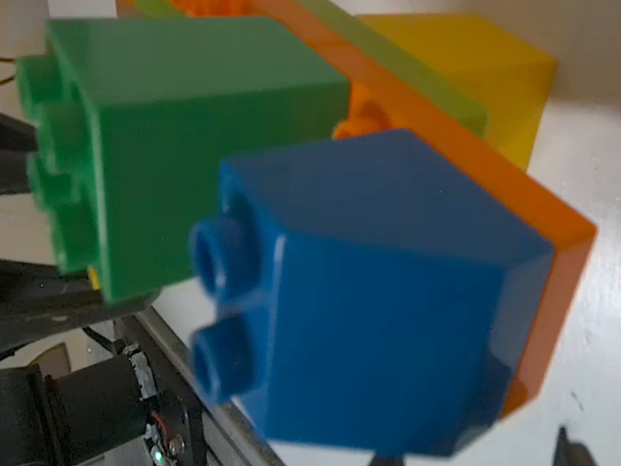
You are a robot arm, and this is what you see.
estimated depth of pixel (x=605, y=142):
11.3 centimetres
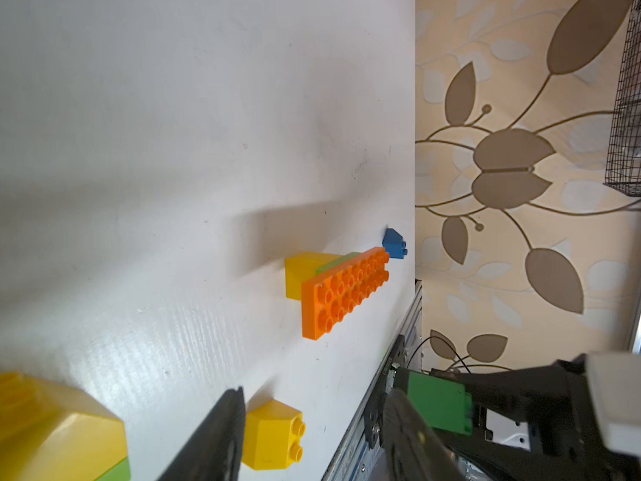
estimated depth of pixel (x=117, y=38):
11.8 centimetres
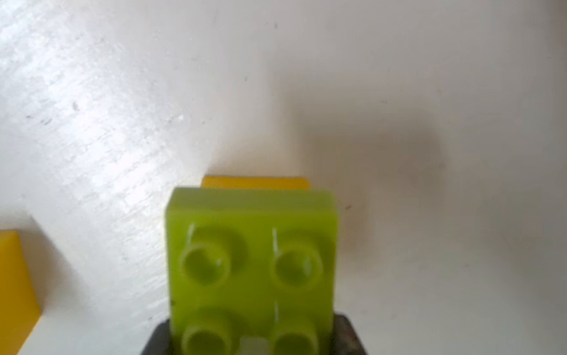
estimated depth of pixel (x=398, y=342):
16.4 centimetres
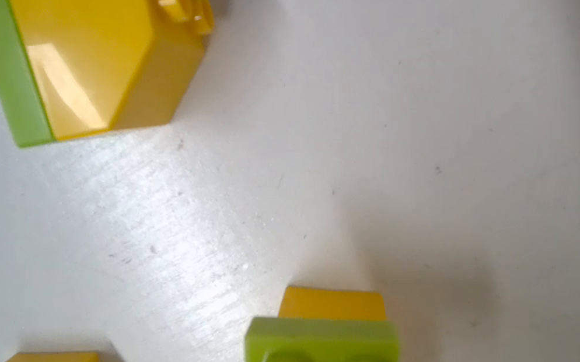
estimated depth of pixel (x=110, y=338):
13.5 centimetres
